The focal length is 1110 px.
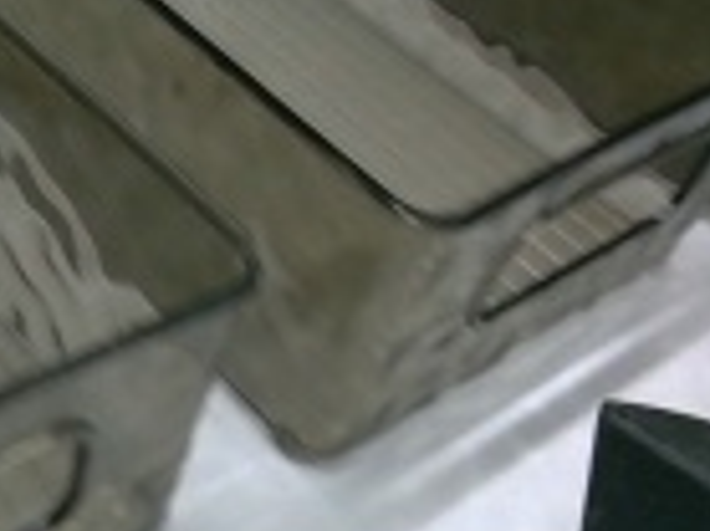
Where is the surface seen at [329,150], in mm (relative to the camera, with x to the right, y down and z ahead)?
(-6, -21, 209)

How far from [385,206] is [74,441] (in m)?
0.069

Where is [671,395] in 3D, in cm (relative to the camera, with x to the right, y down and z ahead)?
(7.8, 3.4, 30.7)

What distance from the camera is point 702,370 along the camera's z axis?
1.043 feet

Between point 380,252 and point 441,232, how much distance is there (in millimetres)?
12

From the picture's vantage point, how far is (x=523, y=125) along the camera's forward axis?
1.215ft

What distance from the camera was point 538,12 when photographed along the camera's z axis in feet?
1.172

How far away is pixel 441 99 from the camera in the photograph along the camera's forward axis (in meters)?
0.377

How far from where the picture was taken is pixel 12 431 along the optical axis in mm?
154

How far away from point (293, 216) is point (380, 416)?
0.190 feet

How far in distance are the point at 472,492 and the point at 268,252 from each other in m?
0.077

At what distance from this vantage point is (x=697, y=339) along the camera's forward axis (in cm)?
32.7

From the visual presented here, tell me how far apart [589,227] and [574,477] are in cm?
8.4

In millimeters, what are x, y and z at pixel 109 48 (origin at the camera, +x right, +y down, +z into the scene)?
(-54, -48, 244)

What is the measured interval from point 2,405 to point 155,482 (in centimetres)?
6.6

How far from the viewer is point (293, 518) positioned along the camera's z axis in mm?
242

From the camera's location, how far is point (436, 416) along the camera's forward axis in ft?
0.909

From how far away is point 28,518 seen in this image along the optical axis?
203 mm
